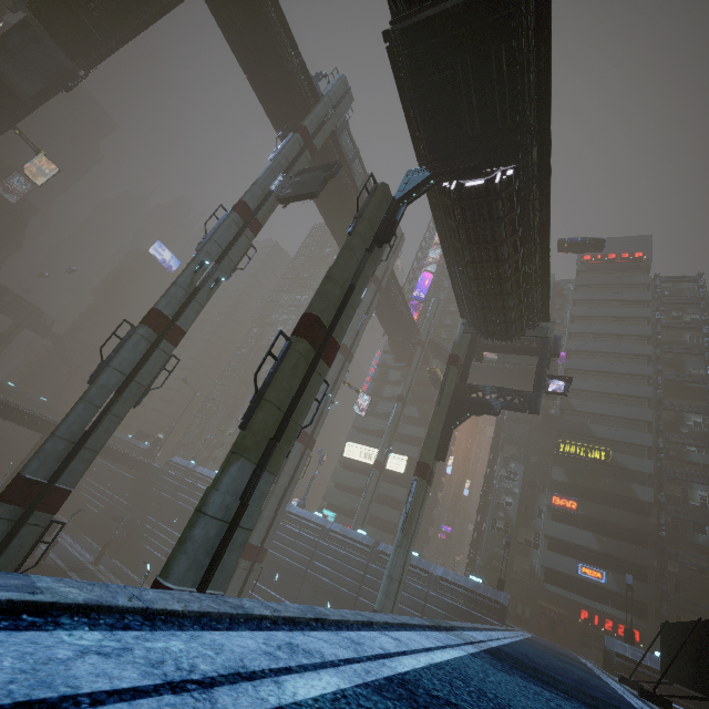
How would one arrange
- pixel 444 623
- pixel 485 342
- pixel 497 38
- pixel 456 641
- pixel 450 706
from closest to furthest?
pixel 450 706 → pixel 456 641 → pixel 444 623 → pixel 497 38 → pixel 485 342

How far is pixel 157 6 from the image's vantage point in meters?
27.5

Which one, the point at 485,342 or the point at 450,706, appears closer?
the point at 450,706

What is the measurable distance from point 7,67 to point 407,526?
55.3 metres

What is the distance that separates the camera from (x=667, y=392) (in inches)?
1750

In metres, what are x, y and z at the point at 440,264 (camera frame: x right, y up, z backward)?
(16.21, 17.05, -66.94)

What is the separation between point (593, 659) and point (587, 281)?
45.7 meters

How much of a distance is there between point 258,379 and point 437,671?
252 feet

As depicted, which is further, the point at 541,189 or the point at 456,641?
the point at 541,189

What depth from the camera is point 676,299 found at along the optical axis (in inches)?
1871

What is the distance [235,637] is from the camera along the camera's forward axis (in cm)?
210

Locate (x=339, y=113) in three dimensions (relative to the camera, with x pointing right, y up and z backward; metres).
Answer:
(-1.26, 20.27, -29.83)

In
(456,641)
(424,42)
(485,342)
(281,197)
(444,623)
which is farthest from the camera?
(485,342)

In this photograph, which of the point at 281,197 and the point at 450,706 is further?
the point at 281,197

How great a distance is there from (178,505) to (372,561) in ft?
92.5

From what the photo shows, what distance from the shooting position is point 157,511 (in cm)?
4825

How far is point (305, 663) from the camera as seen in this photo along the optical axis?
2.10m

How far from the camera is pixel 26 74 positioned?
35.2 metres

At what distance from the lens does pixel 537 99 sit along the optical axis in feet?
46.2

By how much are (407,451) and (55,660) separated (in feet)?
171

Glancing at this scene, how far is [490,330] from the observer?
78.0 feet

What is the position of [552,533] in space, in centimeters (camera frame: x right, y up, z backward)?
(2081, -1883, -3731)

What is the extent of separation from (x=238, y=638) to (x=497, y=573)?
47.0m
